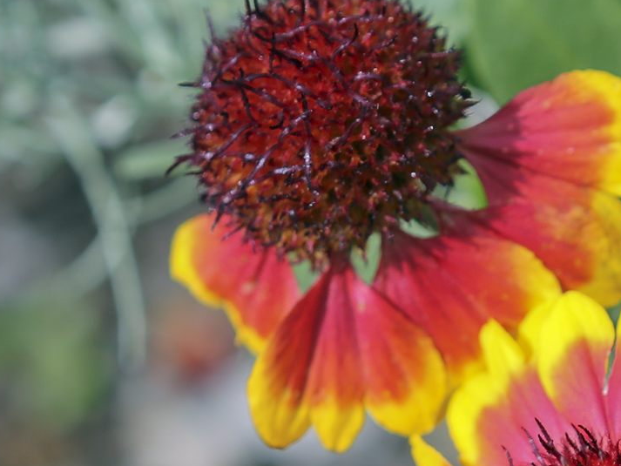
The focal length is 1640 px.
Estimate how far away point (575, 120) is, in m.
0.179
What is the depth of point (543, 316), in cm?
17.6
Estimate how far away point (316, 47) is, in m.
0.180
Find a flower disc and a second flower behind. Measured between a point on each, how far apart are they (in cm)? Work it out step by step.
Flower disc: at (326, 118), depth ≈ 17.7 cm
Second flower behind: at (369, 185), depth ≈ 18.0 cm
Gap across the image ≈ 0.8 cm
Depth gap = 18.0 - 17.7 = 0.3 cm
Total distance = √(gap across the image² + depth gap²) = √(0.8² + 0.3²) = 0.9 cm
